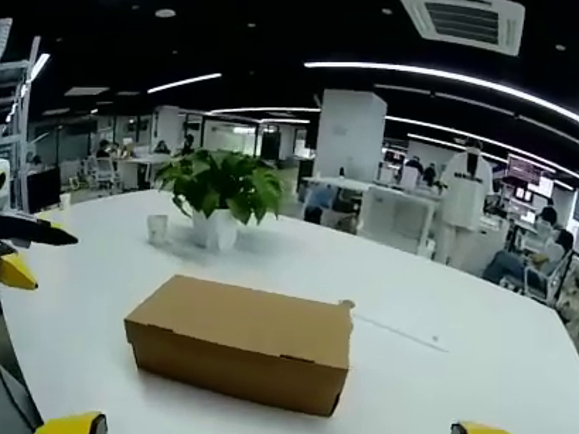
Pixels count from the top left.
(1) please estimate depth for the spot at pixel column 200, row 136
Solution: Maybe 601.6 cm.
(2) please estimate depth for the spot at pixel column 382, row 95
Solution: 575.2 cm, roughly.
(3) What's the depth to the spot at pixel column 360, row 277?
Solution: 79.8 cm from the camera.
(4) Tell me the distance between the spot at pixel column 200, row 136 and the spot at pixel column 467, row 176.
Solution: ~515.9 cm
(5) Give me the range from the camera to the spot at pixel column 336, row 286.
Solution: It's roughly 72.3 cm from the lens.
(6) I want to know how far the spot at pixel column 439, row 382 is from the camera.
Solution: The spot at pixel column 439, row 382 sits about 39.8 cm away.
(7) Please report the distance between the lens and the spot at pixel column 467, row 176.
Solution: 244.4 cm, roughly.
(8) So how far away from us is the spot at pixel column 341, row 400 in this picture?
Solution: Its depth is about 35.2 cm.
